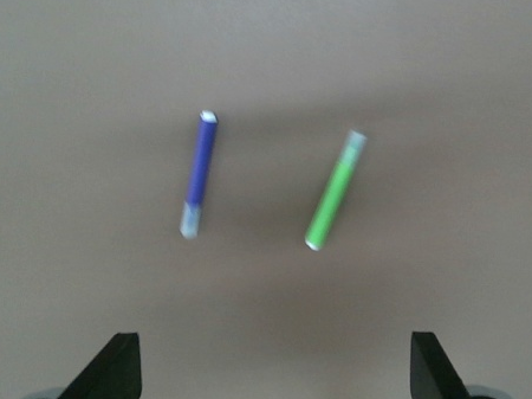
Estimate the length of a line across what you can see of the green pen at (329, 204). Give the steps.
Physical size ~ 13.1 cm
Endpoints: (311, 247), (360, 133)
Apparent size = sqrt((360 - 311)**2 + (247 - 133)**2) = 124 px
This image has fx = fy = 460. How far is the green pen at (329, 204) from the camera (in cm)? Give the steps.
Depth = focal length * physical size / apparent size = 460 * 13.1 / 124 = 48.6 cm
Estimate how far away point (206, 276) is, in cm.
50.3
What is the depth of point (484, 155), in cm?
47.1
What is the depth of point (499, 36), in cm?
43.7
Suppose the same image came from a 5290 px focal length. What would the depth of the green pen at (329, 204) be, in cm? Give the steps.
Depth = focal length * physical size / apparent size = 5290 * 13.1 / 124 = 558.9 cm
